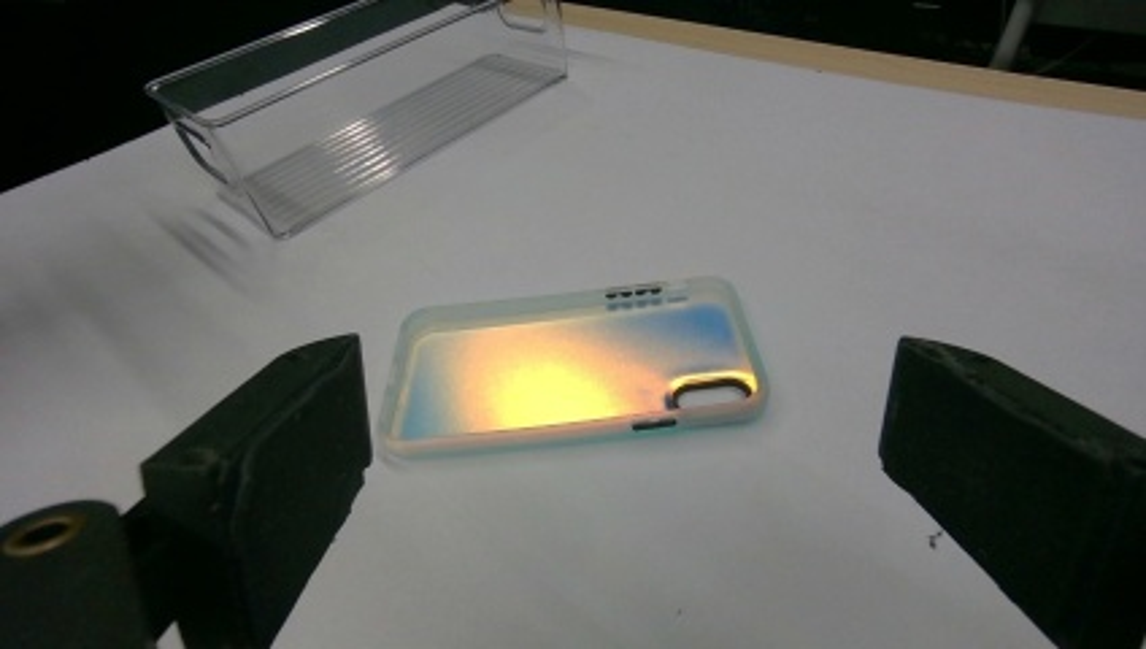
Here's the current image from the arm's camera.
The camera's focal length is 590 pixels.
Work out how long the frosted phone case at <625, 358> is. No need to be exact. Answer: 0.15 m.
How far does the frosted phone case at <625, 358> lie from the point of view of this shot? No need to be exact. Answer: 0.24 m.
How far off is the tray at <312, 112> from whoever took this picture? No need to be exact. Answer: 0.33 m.
